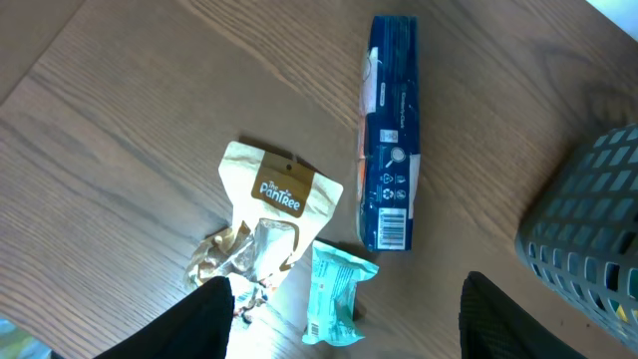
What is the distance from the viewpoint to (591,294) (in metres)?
0.31

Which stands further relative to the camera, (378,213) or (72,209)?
(72,209)

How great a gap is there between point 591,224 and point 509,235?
12.7 cm

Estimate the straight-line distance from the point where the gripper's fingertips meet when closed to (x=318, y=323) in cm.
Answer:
32.7

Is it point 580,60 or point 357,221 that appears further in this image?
point 580,60

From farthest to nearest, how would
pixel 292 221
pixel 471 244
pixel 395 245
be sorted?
pixel 471 244
pixel 292 221
pixel 395 245

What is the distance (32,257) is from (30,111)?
0.609 feet

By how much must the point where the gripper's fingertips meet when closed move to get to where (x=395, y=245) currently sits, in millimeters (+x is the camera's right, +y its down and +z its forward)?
(84, 39, 266)

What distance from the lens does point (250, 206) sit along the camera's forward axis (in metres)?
0.37

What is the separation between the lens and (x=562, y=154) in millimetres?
454

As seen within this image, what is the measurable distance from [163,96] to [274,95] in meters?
0.14

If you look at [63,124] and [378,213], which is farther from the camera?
[63,124]

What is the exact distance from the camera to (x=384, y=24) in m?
0.36

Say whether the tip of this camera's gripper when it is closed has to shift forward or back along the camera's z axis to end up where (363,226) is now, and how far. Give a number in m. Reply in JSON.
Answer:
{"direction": "forward", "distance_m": 0.281}

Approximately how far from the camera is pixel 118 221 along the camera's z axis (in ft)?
1.35

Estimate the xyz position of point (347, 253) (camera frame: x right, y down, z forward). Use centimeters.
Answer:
(3.4, 9.3, 41.0)

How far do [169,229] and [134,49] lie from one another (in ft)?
0.78

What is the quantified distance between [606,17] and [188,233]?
0.66 m

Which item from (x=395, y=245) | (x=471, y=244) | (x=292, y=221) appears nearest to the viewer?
(x=395, y=245)

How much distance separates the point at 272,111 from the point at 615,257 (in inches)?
15.21

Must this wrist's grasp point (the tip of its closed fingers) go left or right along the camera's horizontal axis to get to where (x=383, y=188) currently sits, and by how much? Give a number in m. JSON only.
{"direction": "right", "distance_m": 0.071}

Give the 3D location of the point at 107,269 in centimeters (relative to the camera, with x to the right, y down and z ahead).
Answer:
(-27.4, 11.5, 41.1)

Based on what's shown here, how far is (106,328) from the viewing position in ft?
1.35

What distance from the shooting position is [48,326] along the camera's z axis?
40.6cm

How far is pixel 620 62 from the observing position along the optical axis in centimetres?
46.1

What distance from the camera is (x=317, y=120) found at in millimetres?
430

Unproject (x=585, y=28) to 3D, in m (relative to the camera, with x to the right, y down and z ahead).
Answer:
(0.378, -0.217, 0.458)
